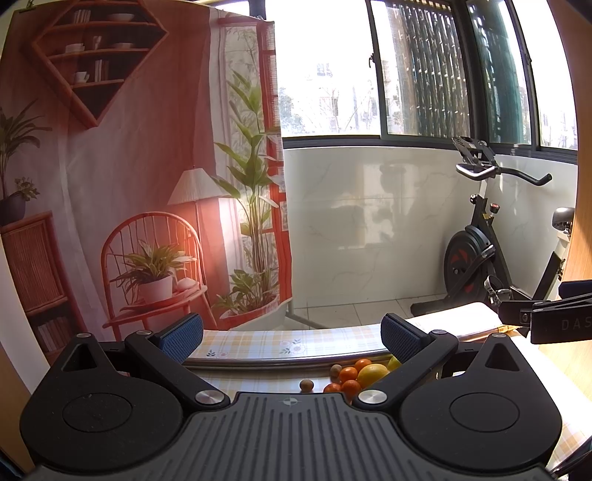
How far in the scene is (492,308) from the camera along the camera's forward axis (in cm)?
87.7

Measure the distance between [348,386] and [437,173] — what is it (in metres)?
1.475

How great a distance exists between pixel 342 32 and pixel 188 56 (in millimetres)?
1080

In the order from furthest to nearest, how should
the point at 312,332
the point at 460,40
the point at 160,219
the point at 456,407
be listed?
1. the point at 460,40
2. the point at 160,219
3. the point at 312,332
4. the point at 456,407

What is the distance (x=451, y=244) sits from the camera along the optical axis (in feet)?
4.788

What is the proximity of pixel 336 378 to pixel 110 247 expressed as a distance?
2.623 feet

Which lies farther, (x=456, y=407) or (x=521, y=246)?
(x=521, y=246)

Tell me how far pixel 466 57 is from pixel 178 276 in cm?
225.4

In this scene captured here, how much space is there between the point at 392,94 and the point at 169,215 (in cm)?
150.2

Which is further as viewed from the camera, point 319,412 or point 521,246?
point 521,246

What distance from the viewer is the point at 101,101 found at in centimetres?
65.0

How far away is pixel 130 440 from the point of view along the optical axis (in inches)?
1.56

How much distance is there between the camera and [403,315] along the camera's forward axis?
155.5 cm

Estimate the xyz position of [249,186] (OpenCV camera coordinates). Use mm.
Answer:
(-182, -278, 1174)

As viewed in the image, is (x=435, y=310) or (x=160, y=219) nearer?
(x=160, y=219)

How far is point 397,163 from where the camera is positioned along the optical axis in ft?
4.857

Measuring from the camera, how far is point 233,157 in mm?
1086

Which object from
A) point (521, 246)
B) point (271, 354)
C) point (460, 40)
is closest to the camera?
point (271, 354)

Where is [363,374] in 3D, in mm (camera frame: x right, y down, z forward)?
(139, 238, 480)

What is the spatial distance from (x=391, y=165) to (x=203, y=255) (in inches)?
44.96

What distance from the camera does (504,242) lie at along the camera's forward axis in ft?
4.015

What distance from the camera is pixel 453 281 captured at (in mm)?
1421

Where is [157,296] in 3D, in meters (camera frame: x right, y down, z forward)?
(-0.501, 0.175, 0.945)
